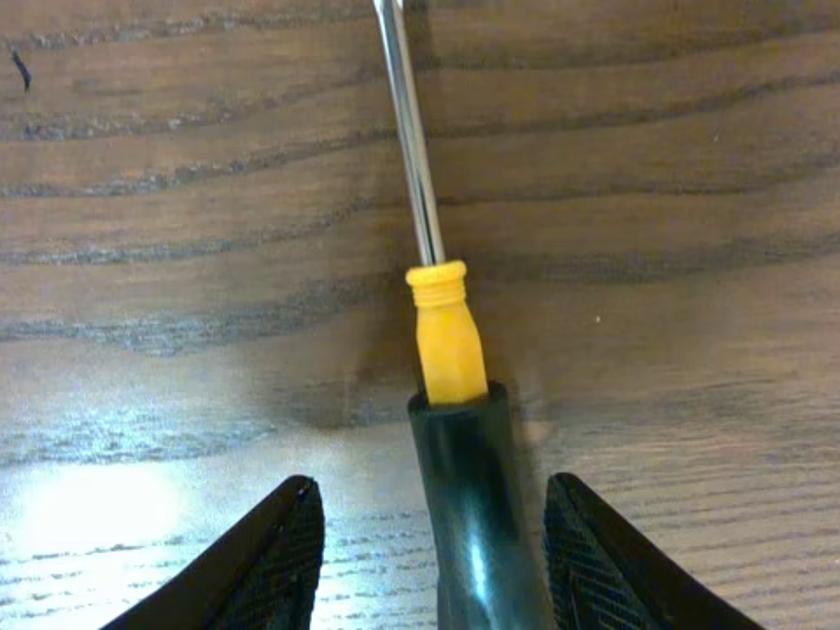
Estimate the distance from the camera to the screwdriver @ 473,417. (Unit: inches) No need to be exact.
4 in

In the image seen by the wrist camera, must the arm shift upward or downward to aim at the screwdriver @ 473,417?
up

